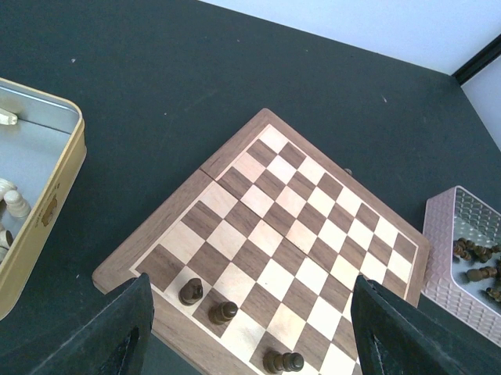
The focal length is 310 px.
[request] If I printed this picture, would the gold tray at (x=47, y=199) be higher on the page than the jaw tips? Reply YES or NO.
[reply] YES.
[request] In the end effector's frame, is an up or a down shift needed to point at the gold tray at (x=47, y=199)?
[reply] Go down.
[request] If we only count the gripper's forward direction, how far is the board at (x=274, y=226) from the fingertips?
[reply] Around 20.3 centimetres forward.
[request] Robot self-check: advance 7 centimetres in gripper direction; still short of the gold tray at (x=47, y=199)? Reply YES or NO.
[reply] YES
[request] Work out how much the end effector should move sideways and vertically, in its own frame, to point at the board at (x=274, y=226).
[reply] Move 2.0 centimetres to the right and 10.4 centimetres down.
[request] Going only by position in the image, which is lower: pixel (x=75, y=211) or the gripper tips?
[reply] The gripper tips are lower in the image.
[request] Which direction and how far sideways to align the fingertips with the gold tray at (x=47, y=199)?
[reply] Best guess: 16.2 centimetres to the left.
